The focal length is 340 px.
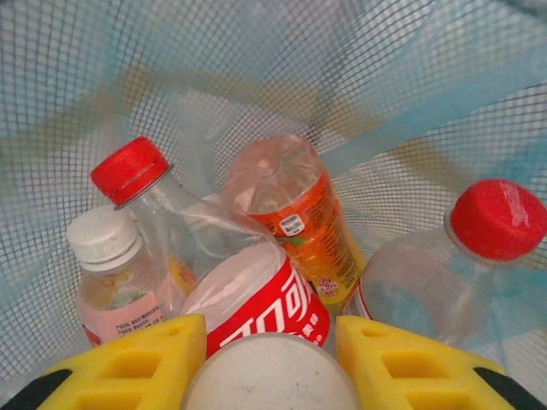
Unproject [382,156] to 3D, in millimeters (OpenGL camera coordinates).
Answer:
(60, 26, -176)

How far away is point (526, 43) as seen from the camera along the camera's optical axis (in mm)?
104

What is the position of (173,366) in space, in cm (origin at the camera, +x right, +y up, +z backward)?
(-1.8, -3.1, -6.4)

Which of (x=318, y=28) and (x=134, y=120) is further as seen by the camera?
(x=134, y=120)

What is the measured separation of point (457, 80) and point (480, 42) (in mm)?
15

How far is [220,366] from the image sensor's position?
7.5 centimetres

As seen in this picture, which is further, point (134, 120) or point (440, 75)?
point (134, 120)

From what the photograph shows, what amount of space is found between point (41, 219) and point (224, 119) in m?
0.116

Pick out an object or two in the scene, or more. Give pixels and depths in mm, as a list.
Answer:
- pale bottle (272, 383): 71 mm

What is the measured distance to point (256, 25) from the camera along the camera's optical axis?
0.477 feet

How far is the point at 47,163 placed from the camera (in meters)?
0.168

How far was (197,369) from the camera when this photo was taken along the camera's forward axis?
0.077 meters

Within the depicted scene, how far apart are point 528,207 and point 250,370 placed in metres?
0.112

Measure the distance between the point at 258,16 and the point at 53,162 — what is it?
0.408 ft

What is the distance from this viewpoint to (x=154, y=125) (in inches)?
7.73

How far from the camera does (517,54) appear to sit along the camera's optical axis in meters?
0.106

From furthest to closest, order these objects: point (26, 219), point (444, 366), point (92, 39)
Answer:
point (26, 219), point (92, 39), point (444, 366)

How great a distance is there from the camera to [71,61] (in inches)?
5.45
